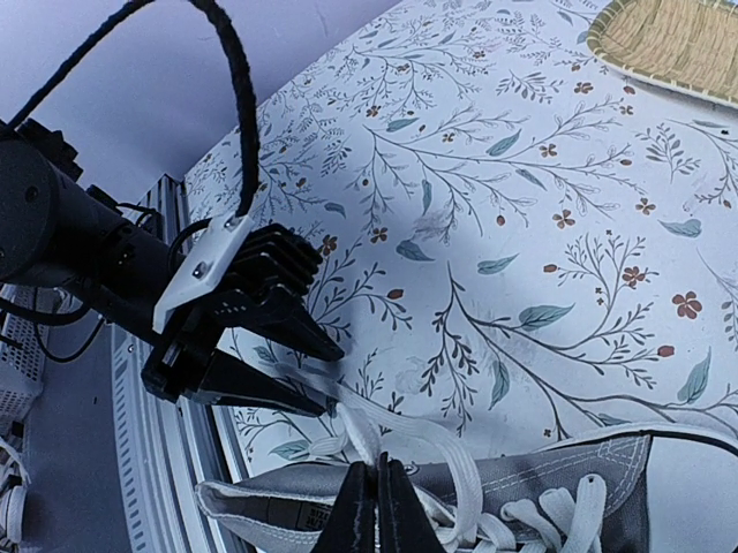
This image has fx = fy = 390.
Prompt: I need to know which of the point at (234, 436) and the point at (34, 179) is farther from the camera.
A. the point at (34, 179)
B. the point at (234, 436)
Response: B

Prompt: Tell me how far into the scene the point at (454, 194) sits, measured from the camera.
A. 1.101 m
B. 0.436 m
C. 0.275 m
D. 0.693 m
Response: C

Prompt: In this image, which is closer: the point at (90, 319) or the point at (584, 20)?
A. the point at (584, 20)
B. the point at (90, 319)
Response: A

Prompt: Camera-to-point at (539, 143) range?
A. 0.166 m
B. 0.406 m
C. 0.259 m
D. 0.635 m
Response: C

